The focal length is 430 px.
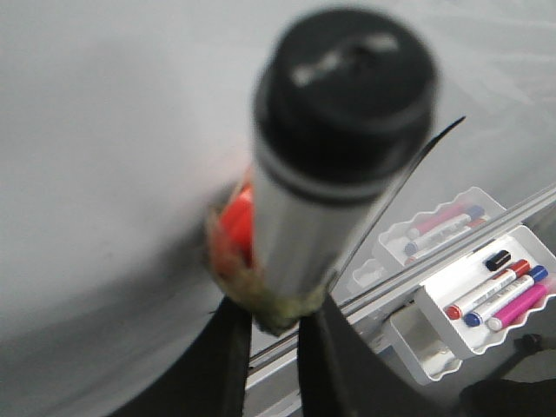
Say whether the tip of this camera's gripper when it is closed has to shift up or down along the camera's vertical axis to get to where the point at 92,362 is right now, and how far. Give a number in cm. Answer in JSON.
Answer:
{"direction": "down", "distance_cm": 1.9}

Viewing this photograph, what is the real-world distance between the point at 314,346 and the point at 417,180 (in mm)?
104

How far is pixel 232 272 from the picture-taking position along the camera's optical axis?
9.6 centimetres

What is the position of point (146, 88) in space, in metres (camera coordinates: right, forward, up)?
(-0.021, 0.068, 0.016)

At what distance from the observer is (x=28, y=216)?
0.242 feet

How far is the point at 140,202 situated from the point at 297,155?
0.145 feet

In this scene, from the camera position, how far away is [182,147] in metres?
0.082

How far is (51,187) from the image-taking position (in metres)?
0.072

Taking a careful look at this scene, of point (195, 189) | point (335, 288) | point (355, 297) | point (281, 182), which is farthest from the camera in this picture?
point (355, 297)

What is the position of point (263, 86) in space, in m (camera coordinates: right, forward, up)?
(-0.002, 0.062, 0.015)

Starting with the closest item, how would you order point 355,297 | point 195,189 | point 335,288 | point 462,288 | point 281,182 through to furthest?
point 281,182 → point 195,189 → point 335,288 → point 355,297 → point 462,288

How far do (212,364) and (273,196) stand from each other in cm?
3.2

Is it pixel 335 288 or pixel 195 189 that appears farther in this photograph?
pixel 335 288

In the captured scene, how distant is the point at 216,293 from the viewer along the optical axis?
0.478 feet

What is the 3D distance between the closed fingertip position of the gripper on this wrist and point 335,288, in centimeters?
12.5

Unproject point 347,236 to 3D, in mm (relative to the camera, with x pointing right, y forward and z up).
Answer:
(11, 70, -7)

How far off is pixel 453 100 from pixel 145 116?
0.335 ft

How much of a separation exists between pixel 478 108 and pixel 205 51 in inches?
4.61

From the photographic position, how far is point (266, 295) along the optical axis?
94 millimetres

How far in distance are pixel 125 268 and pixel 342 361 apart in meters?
0.056

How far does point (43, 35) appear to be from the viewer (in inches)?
2.13

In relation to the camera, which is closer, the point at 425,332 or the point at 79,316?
the point at 79,316

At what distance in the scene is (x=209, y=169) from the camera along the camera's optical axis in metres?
0.092

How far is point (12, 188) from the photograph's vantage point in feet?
0.223

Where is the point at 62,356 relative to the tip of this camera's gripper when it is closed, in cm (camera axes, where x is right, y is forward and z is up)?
(-5.9, 0.2, -1.2)

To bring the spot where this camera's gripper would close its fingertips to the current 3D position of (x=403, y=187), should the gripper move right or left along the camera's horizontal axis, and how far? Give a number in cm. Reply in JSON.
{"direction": "right", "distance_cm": 5.0}
